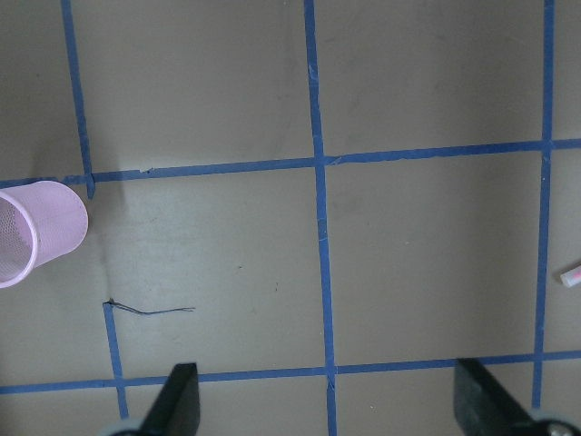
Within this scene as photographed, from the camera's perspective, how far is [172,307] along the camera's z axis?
0.476 meters

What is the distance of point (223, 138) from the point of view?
0.444 meters

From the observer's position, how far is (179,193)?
1.490 ft

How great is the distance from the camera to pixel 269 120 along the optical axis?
440mm

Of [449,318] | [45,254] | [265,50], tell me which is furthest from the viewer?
[449,318]

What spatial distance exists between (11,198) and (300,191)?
26.5 centimetres

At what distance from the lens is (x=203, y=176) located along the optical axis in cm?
45.1

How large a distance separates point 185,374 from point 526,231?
434 mm

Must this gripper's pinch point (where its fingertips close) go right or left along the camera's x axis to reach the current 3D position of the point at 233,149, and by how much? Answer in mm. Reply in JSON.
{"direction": "left", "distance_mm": 74}

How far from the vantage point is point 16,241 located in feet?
1.447

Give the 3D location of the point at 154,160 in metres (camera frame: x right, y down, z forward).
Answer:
(-0.146, -0.061, 0.448)

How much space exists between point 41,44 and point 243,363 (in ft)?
1.323

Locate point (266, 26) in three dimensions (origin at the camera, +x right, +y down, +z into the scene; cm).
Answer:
(-2.6, -19.2, 42.5)

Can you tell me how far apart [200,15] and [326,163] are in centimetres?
19.5

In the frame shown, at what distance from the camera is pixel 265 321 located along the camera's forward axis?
47.8 centimetres

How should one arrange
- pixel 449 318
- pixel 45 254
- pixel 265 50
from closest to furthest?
pixel 45 254
pixel 265 50
pixel 449 318

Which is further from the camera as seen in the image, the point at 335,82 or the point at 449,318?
the point at 449,318

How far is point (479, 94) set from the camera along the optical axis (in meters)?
0.434

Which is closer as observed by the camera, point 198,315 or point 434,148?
point 434,148

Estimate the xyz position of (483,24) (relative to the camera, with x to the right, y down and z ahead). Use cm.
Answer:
(19.2, -19.5, 42.2)

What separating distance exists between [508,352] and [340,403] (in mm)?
201

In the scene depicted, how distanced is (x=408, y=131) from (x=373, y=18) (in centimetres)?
11.8

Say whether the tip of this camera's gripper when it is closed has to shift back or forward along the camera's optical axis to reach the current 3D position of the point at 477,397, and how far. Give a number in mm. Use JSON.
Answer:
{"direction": "back", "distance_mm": 34}

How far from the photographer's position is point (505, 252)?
1.514 ft

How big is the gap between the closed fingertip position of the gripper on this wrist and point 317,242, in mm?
304

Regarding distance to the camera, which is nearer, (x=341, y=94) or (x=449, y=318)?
(x=341, y=94)

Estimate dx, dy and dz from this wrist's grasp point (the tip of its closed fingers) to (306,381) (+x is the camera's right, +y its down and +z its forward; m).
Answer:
(0.004, 0.131, 0.330)
